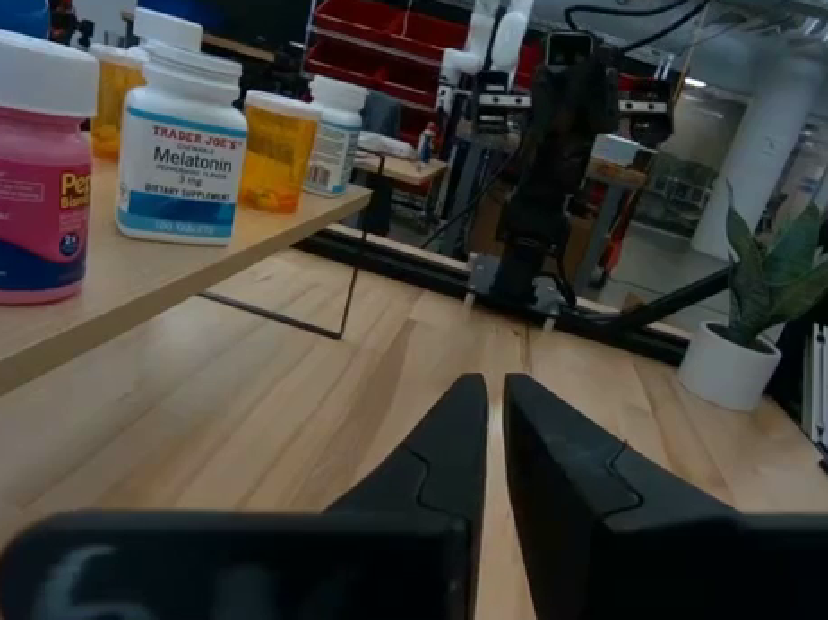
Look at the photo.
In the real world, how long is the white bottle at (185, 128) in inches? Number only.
3.1
